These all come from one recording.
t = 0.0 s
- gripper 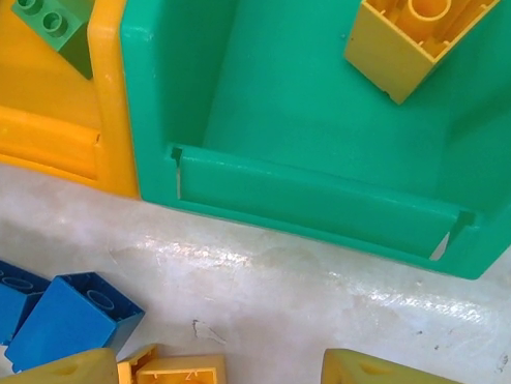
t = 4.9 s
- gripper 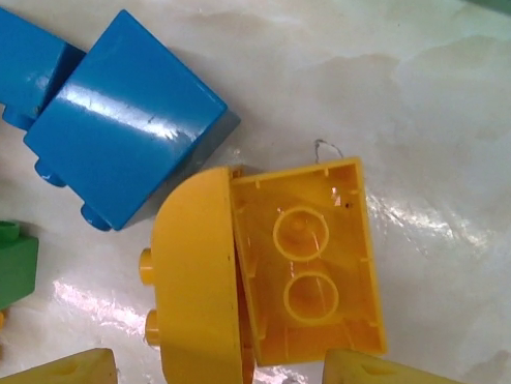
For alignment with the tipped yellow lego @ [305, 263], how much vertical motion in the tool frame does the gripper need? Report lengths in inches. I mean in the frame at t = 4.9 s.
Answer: 0.7 inches up
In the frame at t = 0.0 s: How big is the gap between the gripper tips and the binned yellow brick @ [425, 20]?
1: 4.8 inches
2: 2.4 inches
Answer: 1
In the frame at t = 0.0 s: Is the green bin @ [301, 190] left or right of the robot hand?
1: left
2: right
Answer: 2
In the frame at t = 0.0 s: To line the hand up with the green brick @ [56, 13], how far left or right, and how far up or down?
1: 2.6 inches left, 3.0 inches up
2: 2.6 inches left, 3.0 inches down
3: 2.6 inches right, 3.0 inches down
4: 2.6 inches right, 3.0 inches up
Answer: 1
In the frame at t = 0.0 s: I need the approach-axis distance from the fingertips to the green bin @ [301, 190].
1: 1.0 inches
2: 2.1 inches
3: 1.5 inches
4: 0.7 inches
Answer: 2
